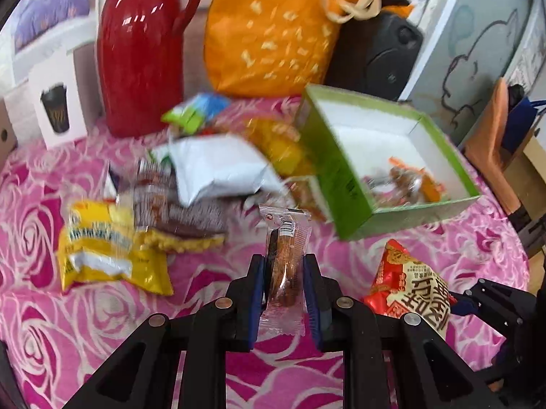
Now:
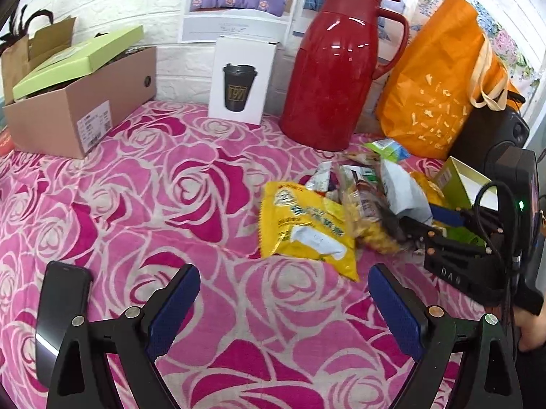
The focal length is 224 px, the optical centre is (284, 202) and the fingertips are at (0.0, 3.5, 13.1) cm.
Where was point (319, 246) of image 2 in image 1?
[104, 269]
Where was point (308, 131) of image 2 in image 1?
[128, 121]
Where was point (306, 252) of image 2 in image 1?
[103, 275]
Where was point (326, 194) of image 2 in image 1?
[117, 200]
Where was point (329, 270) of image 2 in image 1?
[132, 288]
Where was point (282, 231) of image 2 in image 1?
[64, 264]
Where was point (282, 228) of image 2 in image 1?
[64, 261]
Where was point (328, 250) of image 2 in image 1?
[114, 271]
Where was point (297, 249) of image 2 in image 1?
[94, 274]
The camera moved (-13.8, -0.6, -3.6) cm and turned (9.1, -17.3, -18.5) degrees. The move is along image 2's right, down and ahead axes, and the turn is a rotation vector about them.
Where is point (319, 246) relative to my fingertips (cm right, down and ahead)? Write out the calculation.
Match in image 1: (104, 269)
Lens distortion: too large to triangulate
Depth by eye ≈ 19.1 cm
Right of the camera = (x - centre x) · depth / focal length = (319 - 284) · 19.1 / 224 = 3.0 cm
Down from the camera = (y - centre y) · depth / focal length = (246 - 202) · 19.1 / 224 = 3.8 cm
Offset = (right, down, depth) - fingertips = (3.0, 3.8, 19.1) - (0.0, 3.5, 13.1) = (3.0, 0.3, 6.0) cm
Between the fingers? no
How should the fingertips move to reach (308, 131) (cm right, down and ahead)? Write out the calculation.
Match in image 1: (128, 121)
Lens distortion: too large to triangulate
Depth by eye ≈ 34.6 cm
Right of the camera ≈ 4.0 cm
Down from the camera ≈ -11.5 cm
Offset = (right, down, depth) - fingertips = (4.0, -11.5, 34.6) - (0.0, 3.5, 13.1) = (4.0, -15.0, 21.5) cm
Between the fingers? no
